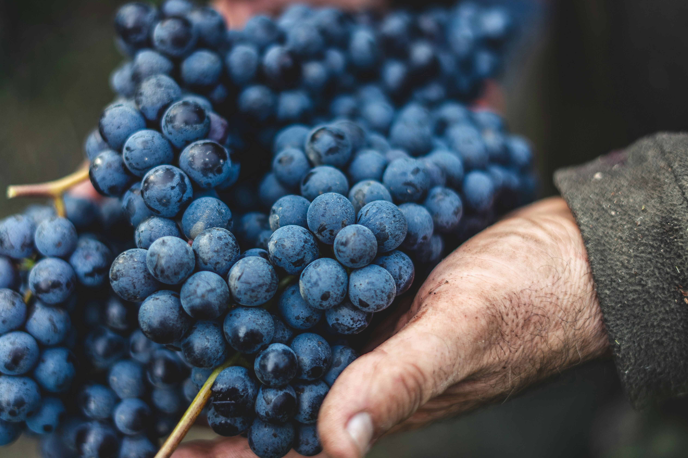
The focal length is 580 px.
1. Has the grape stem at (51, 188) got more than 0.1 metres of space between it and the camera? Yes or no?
Yes
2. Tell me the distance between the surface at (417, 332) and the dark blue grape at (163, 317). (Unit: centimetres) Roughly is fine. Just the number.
7
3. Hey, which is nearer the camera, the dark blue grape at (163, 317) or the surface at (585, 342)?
dark blue grape at (163, 317)
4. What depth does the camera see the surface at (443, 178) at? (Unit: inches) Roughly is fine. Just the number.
7
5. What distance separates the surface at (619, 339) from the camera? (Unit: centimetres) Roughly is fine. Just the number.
18
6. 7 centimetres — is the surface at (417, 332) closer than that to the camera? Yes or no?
No
